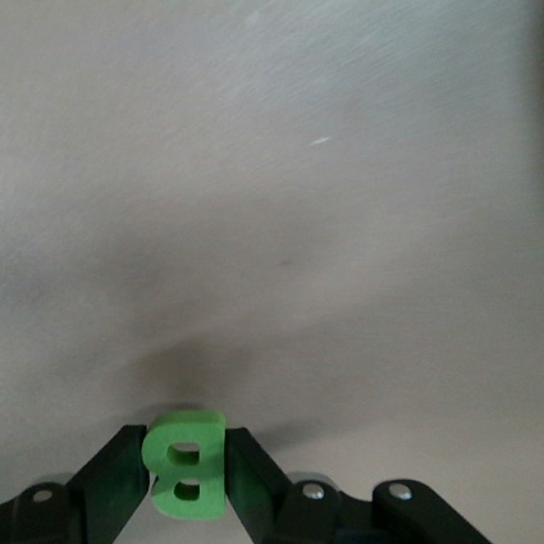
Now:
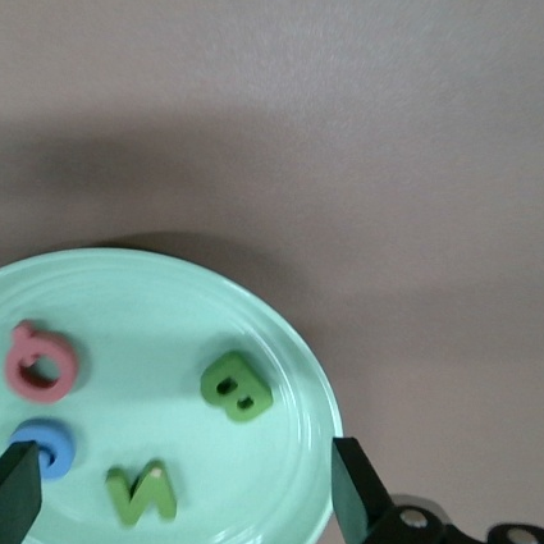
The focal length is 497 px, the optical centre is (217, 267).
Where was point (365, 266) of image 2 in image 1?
out of view
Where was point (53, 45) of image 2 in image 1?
out of view
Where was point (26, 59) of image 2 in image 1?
out of view
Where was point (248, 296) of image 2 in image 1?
out of view
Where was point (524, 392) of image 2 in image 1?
out of view
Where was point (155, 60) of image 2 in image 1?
out of view
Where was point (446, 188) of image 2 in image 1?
out of view
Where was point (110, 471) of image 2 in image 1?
out of view
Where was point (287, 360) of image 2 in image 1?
out of view
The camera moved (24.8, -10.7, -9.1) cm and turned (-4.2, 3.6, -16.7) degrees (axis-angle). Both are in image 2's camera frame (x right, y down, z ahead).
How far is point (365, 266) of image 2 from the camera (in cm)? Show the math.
Same point in image 1: out of view, so can't triangulate
Depth ~ 21.6 cm
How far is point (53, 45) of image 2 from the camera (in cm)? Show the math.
Same point in image 1: out of view, so can't triangulate
Depth ~ 19.1 cm
